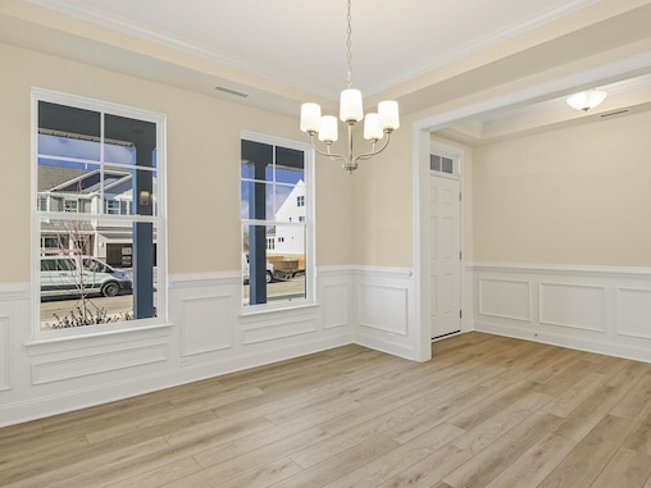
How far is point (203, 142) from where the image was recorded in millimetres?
3984

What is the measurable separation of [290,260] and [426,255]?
1.60m

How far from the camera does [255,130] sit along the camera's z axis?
14.2 feet

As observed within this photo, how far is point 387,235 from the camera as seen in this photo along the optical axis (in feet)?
15.6

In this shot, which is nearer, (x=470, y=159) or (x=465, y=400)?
(x=465, y=400)

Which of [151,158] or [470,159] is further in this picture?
[470,159]

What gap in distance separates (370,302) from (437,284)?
104 centimetres

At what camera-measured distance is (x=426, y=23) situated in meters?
2.99

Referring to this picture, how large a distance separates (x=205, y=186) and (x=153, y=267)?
3.02 ft

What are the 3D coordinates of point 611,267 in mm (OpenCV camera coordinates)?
(3380, 272, 4418)

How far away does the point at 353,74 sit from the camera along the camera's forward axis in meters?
3.92

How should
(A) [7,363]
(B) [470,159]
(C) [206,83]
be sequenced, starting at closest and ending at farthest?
(A) [7,363] → (C) [206,83] → (B) [470,159]

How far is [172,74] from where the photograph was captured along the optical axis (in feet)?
11.6

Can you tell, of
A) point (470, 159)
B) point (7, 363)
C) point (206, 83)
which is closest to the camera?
point (7, 363)

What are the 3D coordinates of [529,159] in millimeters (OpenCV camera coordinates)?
(2801, -1156, 5186)

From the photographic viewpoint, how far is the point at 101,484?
7.54ft

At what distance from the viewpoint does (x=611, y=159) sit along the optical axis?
441 cm

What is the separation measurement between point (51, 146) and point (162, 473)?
2.65 metres

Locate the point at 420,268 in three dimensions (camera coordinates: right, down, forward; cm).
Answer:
(108, 27, 436)

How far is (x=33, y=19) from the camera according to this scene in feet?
9.09

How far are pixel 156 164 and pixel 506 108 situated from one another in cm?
337

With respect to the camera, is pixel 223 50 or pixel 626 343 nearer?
pixel 223 50

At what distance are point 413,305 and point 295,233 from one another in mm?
1627
